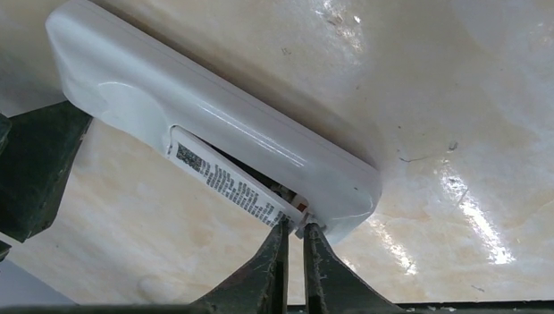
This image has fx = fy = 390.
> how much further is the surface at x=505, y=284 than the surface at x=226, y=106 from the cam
2.6cm
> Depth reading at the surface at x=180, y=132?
14.1cm
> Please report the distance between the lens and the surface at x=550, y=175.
11.4cm
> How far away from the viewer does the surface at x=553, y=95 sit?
9.8cm
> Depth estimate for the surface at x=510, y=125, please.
10.9cm
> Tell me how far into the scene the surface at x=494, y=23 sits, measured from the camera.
9.3cm
